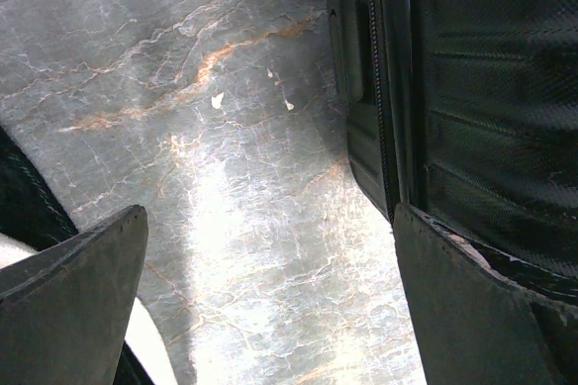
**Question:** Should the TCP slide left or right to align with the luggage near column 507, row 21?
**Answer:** right

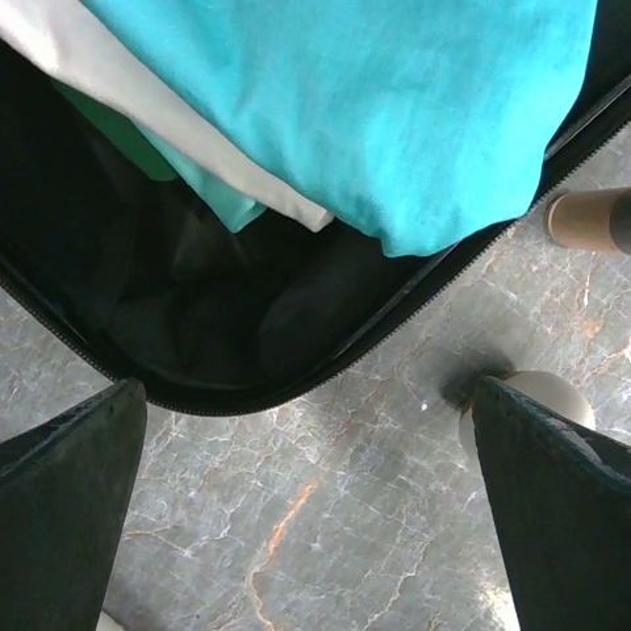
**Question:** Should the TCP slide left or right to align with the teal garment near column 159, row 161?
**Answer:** left

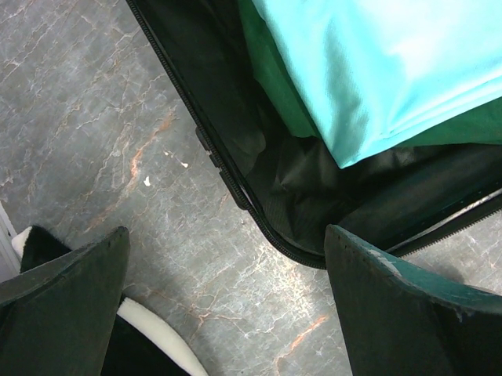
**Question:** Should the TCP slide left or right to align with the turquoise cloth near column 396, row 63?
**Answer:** right

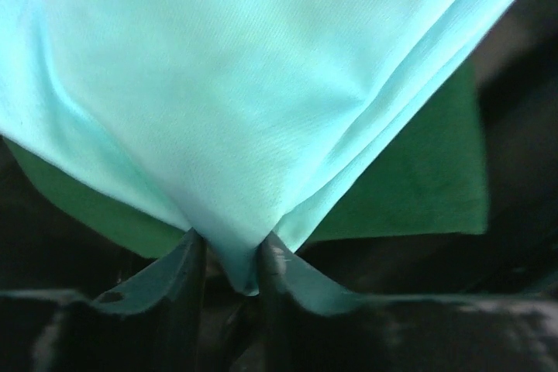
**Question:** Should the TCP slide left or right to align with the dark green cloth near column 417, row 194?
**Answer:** right

